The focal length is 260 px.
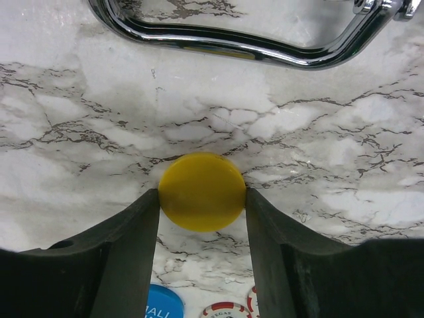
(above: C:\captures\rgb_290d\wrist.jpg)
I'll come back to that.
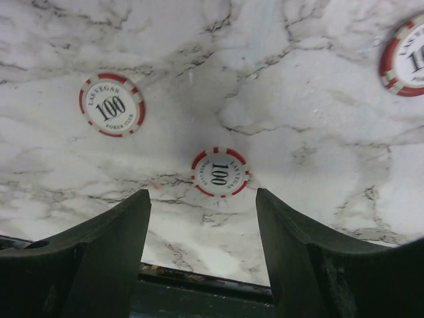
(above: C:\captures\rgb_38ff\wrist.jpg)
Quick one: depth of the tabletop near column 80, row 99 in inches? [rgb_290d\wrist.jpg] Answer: The depth is 5.2 in.
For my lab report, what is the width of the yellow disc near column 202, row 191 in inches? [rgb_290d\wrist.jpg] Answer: Approximately 1.9 in.
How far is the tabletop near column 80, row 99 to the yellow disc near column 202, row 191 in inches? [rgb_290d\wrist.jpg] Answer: Roughly 3.1 in.
